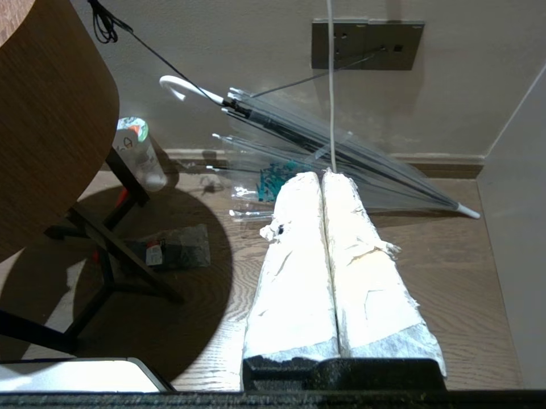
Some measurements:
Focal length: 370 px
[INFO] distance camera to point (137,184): 88.0 centimetres.
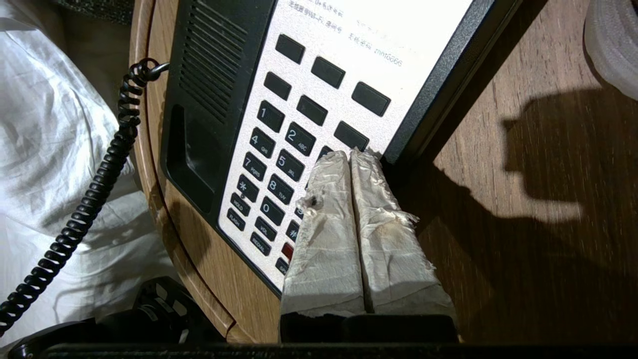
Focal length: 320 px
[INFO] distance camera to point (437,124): 12.5 centimetres.
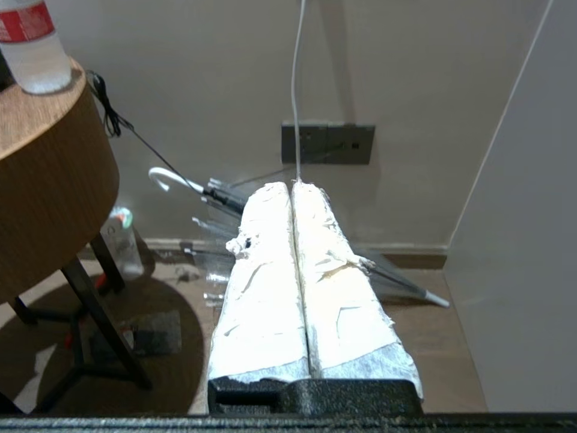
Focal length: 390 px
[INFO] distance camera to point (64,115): 39.8 centimetres.
